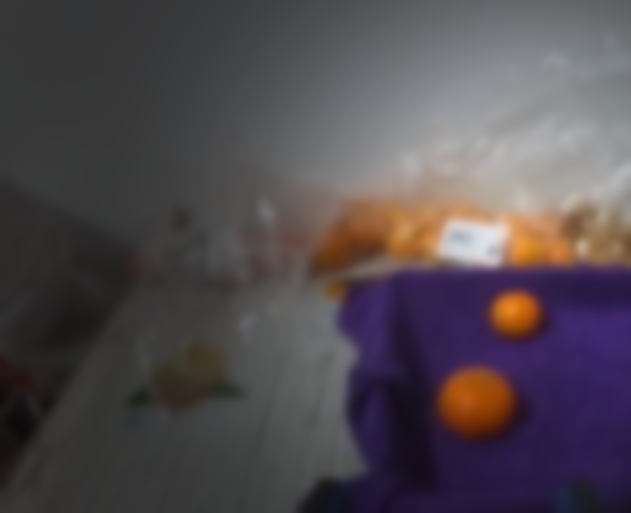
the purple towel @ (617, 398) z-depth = 0.269 metres
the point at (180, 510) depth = 0.256 metres
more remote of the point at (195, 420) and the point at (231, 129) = the point at (231, 129)
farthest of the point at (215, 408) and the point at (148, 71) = the point at (148, 71)
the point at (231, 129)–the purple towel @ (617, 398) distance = 0.447 metres
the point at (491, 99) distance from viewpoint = 0.472 metres
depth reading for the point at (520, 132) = 0.466 metres
